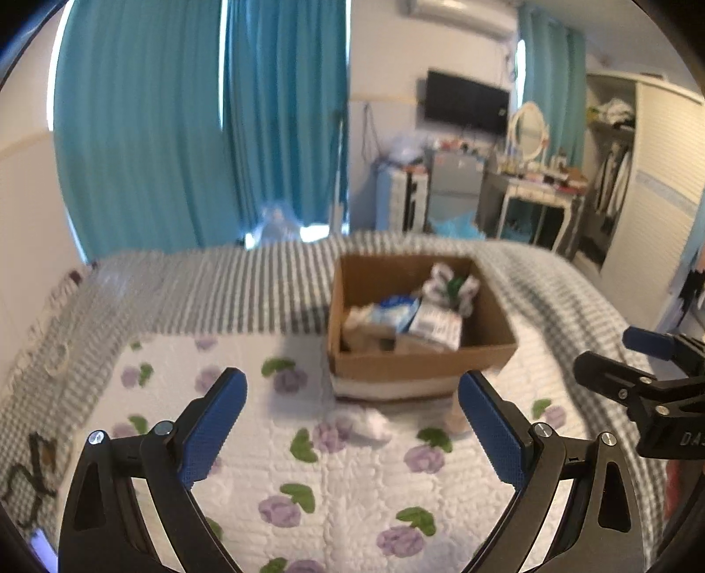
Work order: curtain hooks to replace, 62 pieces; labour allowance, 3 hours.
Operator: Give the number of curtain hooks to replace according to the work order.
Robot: 62 pieces
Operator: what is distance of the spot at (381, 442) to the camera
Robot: Around 28.5 centimeters.
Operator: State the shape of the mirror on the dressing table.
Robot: Oval
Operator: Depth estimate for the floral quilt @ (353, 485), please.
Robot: Around 24.4 centimeters.
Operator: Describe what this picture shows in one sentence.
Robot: A gripper with blue-padded fingers faces a bed with an open box of assorted items on it, in a bedroom with curtains, a wall-mounted screen and a wardrobe.
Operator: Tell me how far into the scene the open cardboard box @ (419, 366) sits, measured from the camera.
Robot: Around 25.6 centimeters.
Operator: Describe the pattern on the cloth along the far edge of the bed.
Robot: It has a small grey and white checked pattern.
